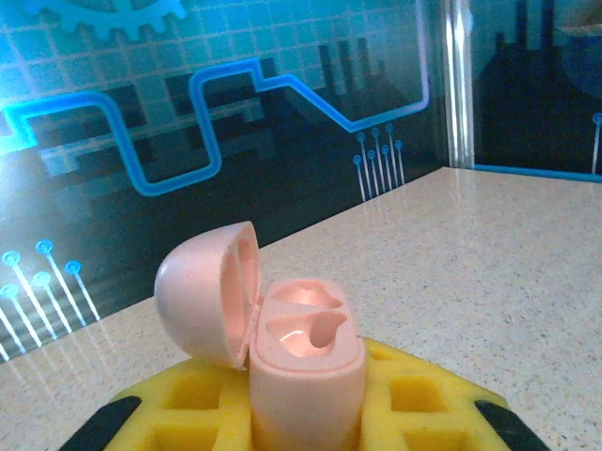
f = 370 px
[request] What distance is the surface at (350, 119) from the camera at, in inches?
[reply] The surface at (350, 119) lies at roughly 26.7 inches from the camera.
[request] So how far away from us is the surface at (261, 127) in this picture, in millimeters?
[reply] The surface at (261, 127) sits 591 millimeters from the camera.
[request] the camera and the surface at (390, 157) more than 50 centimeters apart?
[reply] yes
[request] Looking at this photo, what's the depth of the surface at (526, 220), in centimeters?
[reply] Measured from the camera, the surface at (526, 220) is 52.2 centimeters away.
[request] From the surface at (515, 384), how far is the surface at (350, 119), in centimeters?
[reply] A string stretched from the surface at (515, 384) to the surface at (350, 119) would measure 51.3 centimeters.
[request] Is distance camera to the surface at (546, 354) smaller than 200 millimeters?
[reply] no
